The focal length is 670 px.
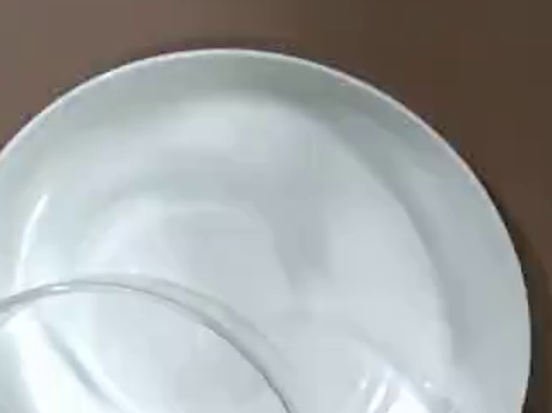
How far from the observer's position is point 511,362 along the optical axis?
202 mm

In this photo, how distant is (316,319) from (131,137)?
8.2 cm

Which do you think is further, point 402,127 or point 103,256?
point 103,256

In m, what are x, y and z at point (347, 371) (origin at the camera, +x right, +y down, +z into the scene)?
(0.024, 0.055, 0.220)

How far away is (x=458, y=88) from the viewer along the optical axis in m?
0.208

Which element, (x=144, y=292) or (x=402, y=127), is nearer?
(x=402, y=127)

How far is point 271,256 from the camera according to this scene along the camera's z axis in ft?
0.714

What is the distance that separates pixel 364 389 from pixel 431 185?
2.86 inches

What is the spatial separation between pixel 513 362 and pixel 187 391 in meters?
0.108

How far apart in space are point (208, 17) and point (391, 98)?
6.2cm

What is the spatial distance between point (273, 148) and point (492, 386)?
4.09 inches

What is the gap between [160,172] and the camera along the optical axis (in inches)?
8.53

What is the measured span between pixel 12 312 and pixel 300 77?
0.115 meters

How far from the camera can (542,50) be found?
0.203m

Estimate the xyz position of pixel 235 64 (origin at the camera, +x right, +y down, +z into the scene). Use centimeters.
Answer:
(-1.1, -4.1, 20.1)

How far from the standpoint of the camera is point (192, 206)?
0.218 m

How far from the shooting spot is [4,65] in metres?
0.227

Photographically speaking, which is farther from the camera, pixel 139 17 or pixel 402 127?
pixel 139 17

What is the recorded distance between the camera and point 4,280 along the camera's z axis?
0.226 meters

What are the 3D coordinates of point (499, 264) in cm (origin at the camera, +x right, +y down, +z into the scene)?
(7.0, 1.8, 20.0)

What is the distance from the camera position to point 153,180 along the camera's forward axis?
0.218 metres
